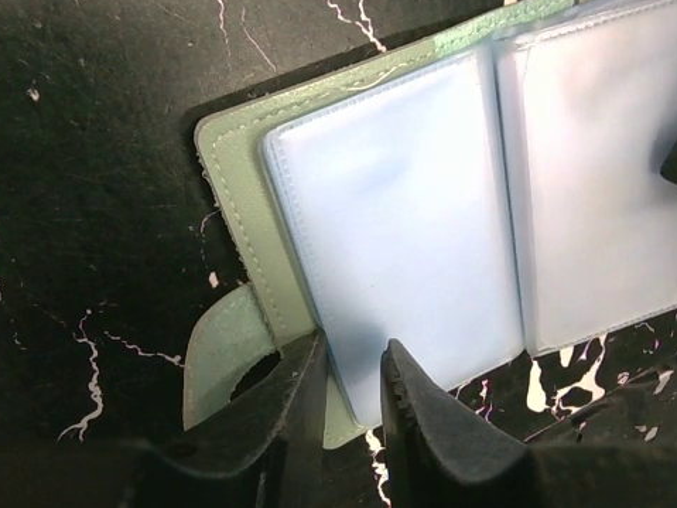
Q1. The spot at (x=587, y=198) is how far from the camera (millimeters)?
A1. About 153 mm from the camera.

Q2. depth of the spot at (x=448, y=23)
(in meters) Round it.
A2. The depth is 0.13 m.

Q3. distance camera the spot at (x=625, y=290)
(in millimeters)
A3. That's 172 mm.

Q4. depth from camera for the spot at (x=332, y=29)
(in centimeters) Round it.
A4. Roughly 12 cm from the viewpoint.

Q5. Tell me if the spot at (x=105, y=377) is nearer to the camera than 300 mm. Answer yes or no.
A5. yes

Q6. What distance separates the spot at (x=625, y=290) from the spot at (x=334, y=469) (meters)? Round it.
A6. Looks like 0.11 m.

